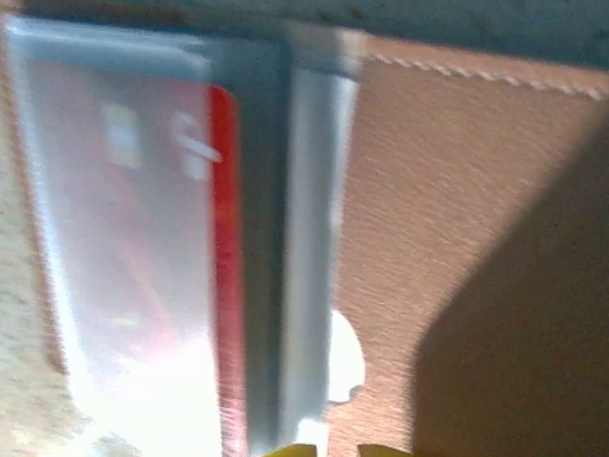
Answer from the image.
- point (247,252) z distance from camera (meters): 0.089
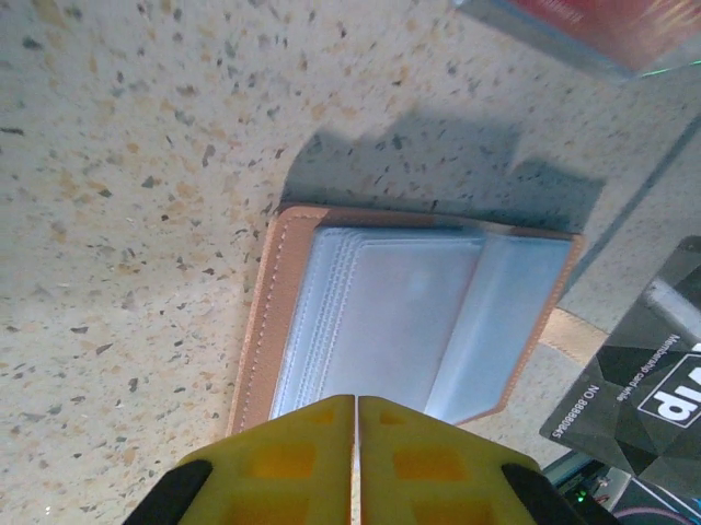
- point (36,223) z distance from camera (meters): 0.082
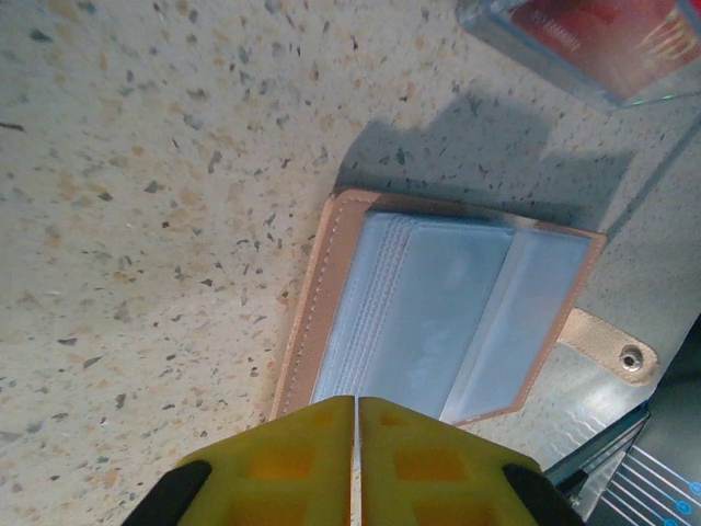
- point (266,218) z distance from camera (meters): 0.106
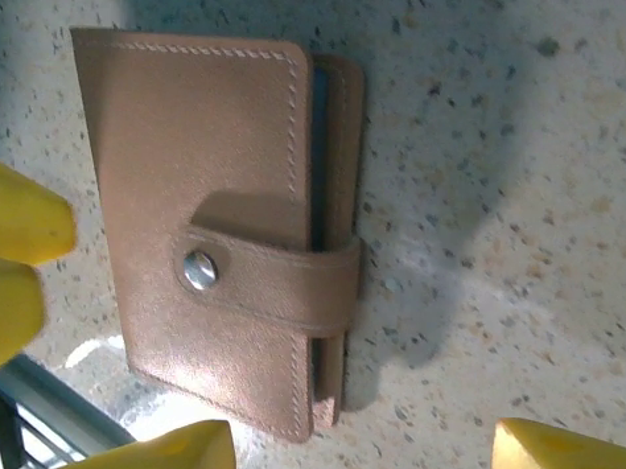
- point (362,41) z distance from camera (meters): 0.112
